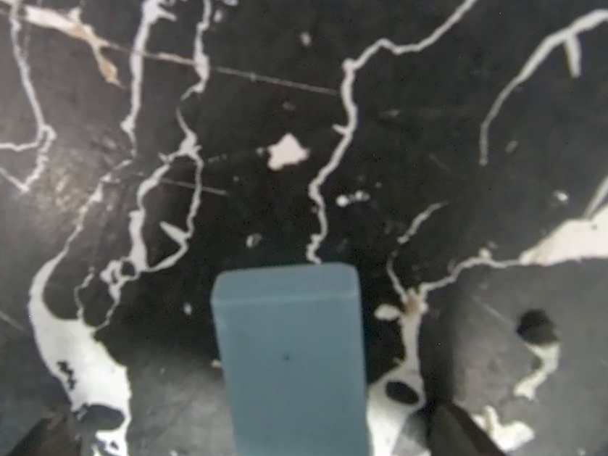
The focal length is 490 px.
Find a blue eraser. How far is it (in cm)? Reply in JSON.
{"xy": [289, 329], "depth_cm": 8.0}
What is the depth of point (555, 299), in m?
0.086
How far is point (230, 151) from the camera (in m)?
0.083
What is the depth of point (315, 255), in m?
0.087
